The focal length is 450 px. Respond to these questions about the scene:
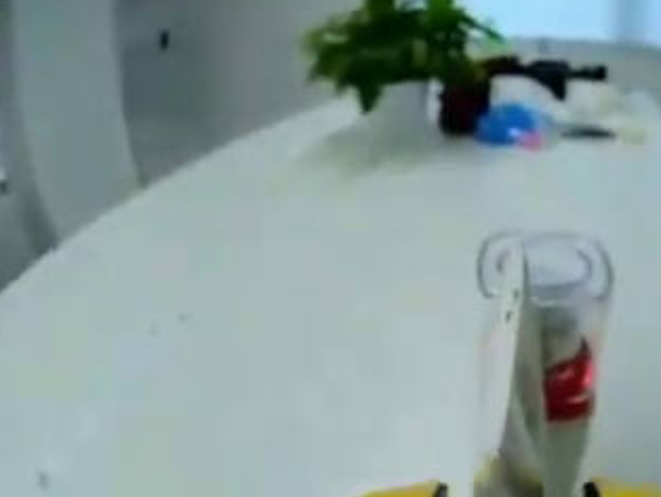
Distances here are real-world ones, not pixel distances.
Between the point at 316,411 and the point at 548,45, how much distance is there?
2077 millimetres

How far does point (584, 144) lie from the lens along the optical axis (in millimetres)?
744

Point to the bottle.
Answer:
(565, 352)

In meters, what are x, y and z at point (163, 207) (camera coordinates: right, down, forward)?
(-0.334, -0.083, 0.829)

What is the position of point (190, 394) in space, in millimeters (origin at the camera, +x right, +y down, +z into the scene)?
(-124, 113, 348)

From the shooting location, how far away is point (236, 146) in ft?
3.83

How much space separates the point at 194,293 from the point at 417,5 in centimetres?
69.5

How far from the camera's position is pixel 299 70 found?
7.961 ft

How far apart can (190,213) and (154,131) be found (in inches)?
107.65

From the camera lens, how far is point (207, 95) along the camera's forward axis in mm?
2771

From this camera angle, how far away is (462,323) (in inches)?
13.86

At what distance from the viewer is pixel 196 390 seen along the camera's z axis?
0.35m

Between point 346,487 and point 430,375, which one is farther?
point 430,375

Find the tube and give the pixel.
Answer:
(508, 384)

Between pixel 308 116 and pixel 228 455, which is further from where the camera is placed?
pixel 308 116

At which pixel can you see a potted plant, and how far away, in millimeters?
(405, 30), 786 millimeters

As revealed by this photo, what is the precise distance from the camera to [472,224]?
0.51 meters

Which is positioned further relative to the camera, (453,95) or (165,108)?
(165,108)

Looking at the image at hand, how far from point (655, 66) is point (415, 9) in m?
1.54

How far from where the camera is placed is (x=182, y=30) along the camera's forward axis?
8.669 ft
